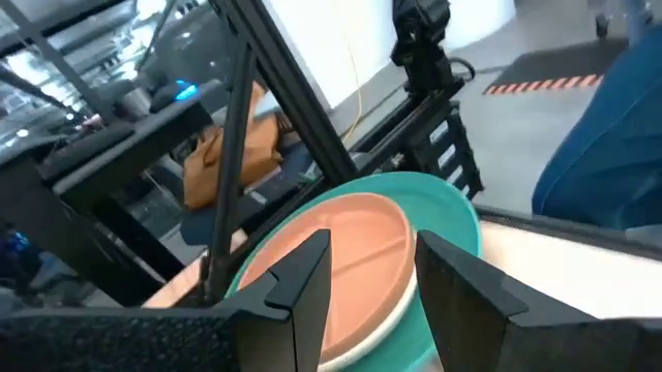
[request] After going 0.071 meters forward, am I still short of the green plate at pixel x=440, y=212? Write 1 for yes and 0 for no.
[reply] 1
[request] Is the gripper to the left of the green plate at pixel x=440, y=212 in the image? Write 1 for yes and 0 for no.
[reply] 1
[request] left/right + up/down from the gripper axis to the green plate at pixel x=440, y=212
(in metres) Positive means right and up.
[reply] 0.084, -0.067
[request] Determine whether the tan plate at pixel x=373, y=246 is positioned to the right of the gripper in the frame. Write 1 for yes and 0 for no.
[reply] 1
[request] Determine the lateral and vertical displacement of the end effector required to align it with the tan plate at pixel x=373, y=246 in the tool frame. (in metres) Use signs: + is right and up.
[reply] 0.025, -0.094
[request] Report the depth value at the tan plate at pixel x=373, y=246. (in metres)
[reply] 0.296
